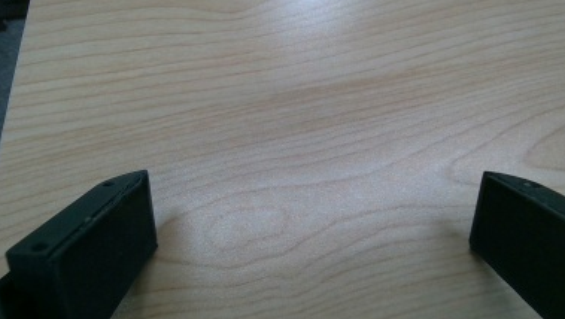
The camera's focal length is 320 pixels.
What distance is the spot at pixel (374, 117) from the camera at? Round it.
~12 cm
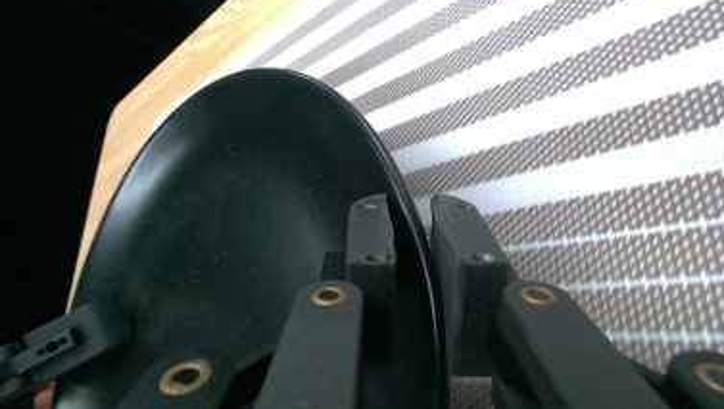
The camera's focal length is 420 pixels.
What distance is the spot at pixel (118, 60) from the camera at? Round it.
~110 cm
